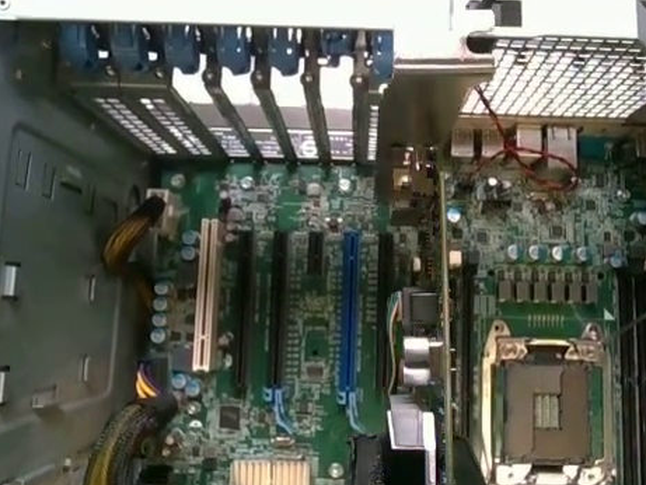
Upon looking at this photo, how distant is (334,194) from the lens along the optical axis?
1.098 ft

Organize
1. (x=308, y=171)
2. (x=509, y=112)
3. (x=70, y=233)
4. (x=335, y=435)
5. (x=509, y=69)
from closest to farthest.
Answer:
1. (x=509, y=69)
2. (x=70, y=233)
3. (x=509, y=112)
4. (x=335, y=435)
5. (x=308, y=171)

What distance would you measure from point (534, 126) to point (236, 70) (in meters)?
0.173

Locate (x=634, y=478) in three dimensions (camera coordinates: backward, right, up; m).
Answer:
(-0.298, 0.178, -0.135)

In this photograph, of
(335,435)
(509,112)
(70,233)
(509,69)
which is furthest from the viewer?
(335,435)

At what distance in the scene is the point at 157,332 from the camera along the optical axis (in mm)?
321

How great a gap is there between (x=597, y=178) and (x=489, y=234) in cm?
7.6

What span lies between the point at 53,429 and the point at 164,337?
3.34 inches

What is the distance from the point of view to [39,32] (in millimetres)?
224

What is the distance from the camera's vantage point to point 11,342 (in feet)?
0.705

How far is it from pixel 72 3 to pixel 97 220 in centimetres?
11.5

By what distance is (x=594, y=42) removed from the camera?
188 millimetres

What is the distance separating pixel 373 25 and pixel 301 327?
0.187 m

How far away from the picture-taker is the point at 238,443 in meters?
0.316

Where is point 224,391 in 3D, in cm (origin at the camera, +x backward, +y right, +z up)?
(-32.1, -5.6, -8.6)

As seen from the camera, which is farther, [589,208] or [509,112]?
[589,208]

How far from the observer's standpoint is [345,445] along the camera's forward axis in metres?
0.312

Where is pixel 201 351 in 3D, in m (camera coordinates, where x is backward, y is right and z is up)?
(-0.313, -0.068, -0.061)

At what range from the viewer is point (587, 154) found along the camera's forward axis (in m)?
0.323

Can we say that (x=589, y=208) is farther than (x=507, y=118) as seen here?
Yes

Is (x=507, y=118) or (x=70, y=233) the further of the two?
(x=507, y=118)

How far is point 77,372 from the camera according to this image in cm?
26.6

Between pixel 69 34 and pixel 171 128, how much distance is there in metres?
0.073
